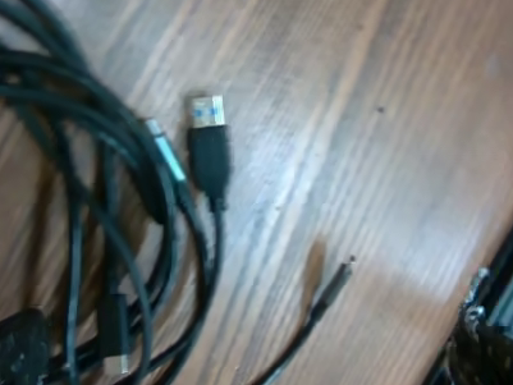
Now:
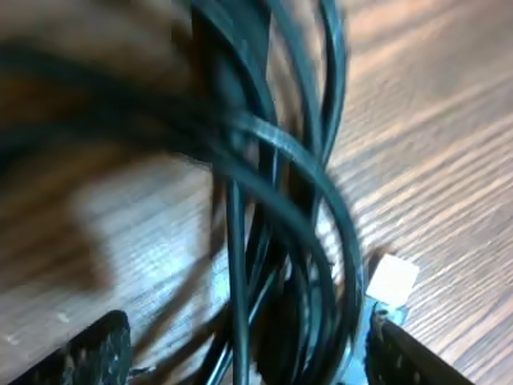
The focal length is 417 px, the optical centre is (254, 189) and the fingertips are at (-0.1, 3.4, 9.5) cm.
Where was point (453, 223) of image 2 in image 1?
[239, 46]
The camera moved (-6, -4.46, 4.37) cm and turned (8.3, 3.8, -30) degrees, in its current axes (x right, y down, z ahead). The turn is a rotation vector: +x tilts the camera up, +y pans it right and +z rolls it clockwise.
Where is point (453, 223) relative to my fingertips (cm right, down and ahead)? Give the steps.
Same point in image 1: (239, 46)
Lens distortion: small
Corrected for the turn = (239, 46) rotated by (-8.3, -3.8, 30) degrees = (269, 112)
Disparity in x = 269 − 453 = -184 px
Pixels from centre = 269 − 254 = 15 px
Depth = (focal length × move right − pixels from centre × move ahead) ÷ disparity = (417 × (-6) − 15 × 4.37) ÷ (-184) = (-2502 − 65.55) ÷ (-184) = -2567.55 ÷ (-184) = 14.0 cm
Right of the camera = (x − centre x) × depth ÷ focal length = (453 − 254) × 14.0 ÷ 417 = 6.7 cm
Down from the camera = (y − centre y) × depth ÷ focal length = (223 − 189) × 14.0 ÷ 417 = 1.1 cm
Offset = (right, down, depth) − fingertips = (6.7, 1.1, 14.0) − (-0.1, 3.4, 9.5) = (6.8, -2.3, 4.5) cm
Between the fingers? no
